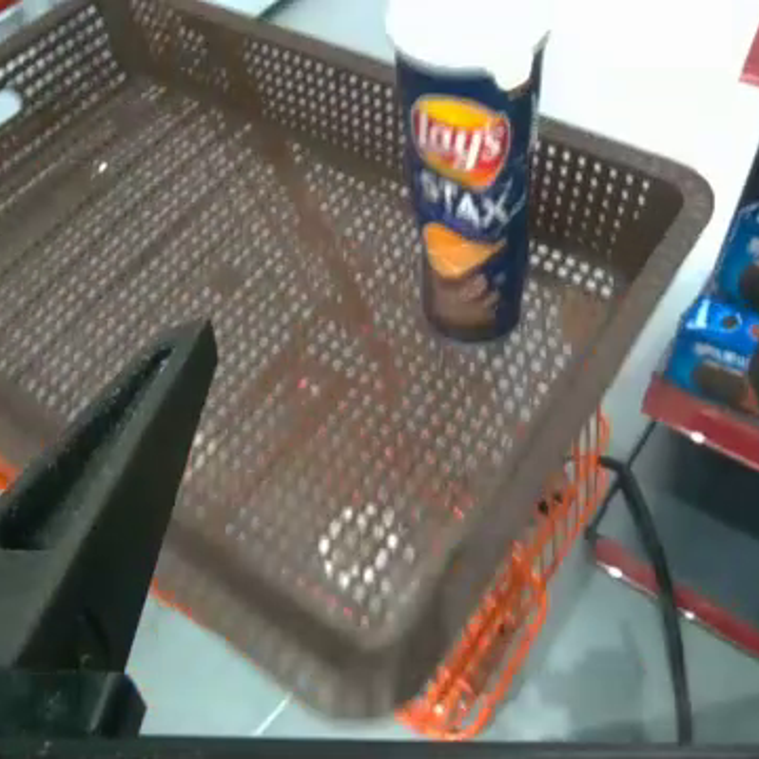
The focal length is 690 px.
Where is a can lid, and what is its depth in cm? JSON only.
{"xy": [458, 34], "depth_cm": 25.9}
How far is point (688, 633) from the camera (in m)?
1.02
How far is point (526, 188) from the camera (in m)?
0.33
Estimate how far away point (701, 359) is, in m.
0.67
